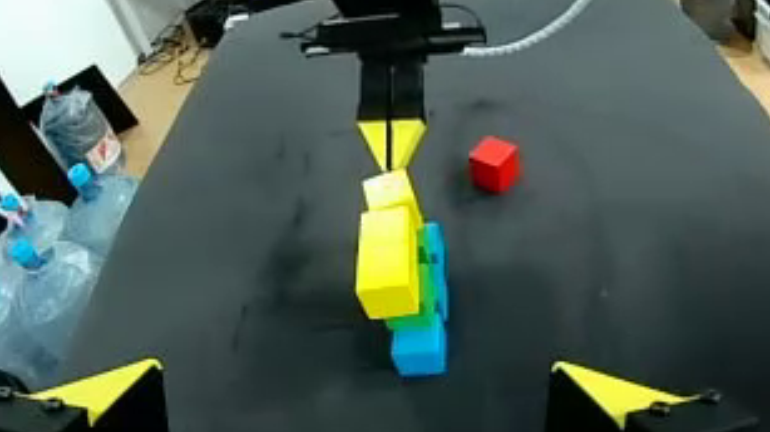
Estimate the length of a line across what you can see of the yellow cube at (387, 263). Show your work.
Physical size ≈ 6.6 cm
Endpoints: (385, 209), (389, 317)
Apparent size = √((389 − 385)² + (317 − 209)²) = 108 px
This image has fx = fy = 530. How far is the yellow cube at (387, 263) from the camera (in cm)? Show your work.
Distance = focal length × physical size / apparent size = 530 × 6.6 / 108 = 32.4 cm
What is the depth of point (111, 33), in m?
2.72
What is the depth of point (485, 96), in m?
0.54
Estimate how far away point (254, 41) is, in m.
0.82
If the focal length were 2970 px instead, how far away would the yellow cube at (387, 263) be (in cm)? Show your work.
Distance = focal length × physical size / apparent size = 2970 × 6.6 / 108 = 181.5 cm
